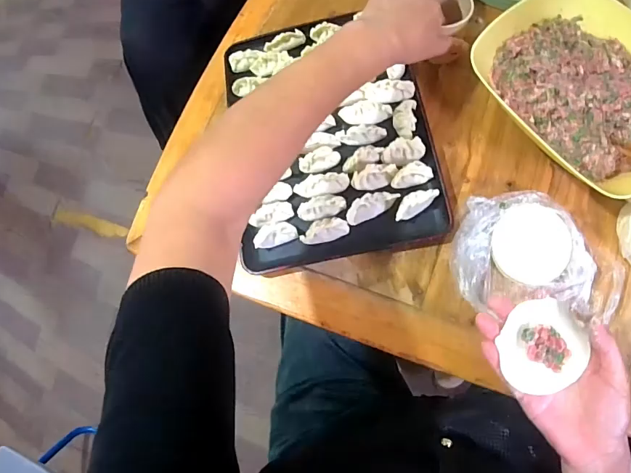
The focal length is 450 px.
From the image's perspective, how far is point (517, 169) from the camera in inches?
17.90

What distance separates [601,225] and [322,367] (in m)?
0.371

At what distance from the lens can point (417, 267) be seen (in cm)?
45.5

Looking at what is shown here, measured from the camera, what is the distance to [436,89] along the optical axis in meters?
0.503

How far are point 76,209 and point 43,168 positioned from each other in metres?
0.263

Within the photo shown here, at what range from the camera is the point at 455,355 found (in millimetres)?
424

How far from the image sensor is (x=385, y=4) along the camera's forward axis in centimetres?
39.7

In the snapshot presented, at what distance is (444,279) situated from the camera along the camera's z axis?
44.7 centimetres

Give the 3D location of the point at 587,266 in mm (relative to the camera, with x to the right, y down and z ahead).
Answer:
(276, 22, 396)

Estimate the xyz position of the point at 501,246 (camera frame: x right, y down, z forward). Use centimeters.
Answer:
(18.7, 0.6, 42.5)

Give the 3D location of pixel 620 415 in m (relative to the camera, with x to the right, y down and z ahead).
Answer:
(0.235, 0.131, 0.265)

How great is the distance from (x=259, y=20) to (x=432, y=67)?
0.838 ft

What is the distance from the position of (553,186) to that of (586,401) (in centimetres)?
24.9

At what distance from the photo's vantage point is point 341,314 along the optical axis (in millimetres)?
460

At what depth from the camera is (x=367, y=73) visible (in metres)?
0.369

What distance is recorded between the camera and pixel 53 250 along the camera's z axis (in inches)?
53.30
